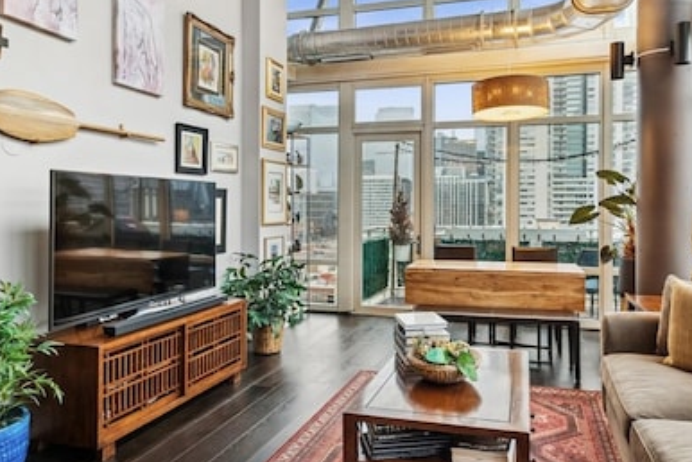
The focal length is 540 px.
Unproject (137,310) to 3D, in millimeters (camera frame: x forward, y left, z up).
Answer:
(3392, 1246, -471)

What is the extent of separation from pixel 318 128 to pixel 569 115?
2.83m

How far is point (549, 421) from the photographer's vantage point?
3.12m

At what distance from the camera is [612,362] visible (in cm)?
278

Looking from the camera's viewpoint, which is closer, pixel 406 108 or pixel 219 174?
pixel 219 174

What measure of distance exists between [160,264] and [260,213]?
4.83ft

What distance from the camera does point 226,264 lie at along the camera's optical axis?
4703 millimetres

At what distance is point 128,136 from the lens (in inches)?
142

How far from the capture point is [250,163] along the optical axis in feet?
15.9

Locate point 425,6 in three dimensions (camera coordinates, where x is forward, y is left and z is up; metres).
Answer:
(5.90, -0.91, 2.55)

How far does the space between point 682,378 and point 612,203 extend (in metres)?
2.69

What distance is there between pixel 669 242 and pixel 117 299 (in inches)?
156

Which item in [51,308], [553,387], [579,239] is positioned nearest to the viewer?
[51,308]

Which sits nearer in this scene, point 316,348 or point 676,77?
point 676,77

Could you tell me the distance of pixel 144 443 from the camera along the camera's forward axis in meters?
3.06

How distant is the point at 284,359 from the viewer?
4.56 m

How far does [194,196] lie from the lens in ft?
12.3

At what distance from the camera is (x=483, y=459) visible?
6.47 ft

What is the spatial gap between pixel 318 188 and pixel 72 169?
3.38 m

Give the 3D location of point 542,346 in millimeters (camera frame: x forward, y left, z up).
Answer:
(4745, -1751, -1017)

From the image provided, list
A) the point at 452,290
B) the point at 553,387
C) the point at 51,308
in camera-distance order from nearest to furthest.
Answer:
the point at 51,308 < the point at 553,387 < the point at 452,290

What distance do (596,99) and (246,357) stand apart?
4301 millimetres
